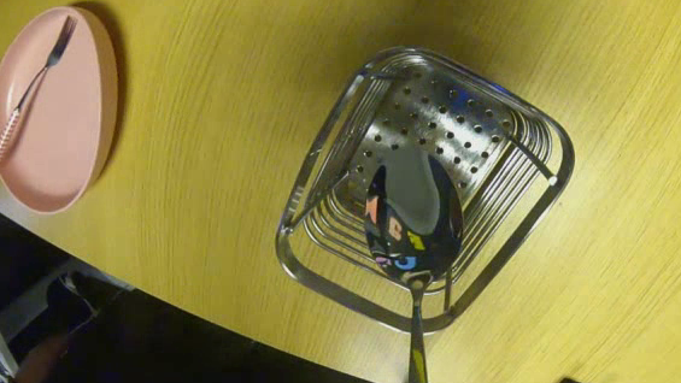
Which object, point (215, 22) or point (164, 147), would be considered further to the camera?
point (164, 147)

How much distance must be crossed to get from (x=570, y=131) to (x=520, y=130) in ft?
0.091

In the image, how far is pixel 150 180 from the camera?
0.274 metres

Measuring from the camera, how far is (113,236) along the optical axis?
1.006ft

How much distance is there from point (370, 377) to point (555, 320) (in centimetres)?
15.6

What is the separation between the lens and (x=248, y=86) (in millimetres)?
230

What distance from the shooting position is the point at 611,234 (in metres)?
0.192

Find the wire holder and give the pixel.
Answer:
[318, 243]

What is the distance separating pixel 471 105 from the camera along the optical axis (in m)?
0.197

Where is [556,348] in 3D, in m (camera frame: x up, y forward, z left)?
(-0.122, 0.225, -0.150)

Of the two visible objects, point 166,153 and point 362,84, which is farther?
point 166,153

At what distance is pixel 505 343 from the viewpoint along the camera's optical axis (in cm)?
23.5

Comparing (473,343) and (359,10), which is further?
(473,343)

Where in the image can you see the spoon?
(415, 216)

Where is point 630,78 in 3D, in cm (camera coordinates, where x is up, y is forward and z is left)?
(8.1, 16.4, -14.5)

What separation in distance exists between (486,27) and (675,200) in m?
0.157

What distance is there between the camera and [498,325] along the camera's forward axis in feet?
0.762

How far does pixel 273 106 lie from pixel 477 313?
0.647 feet

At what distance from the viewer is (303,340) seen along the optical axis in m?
0.285
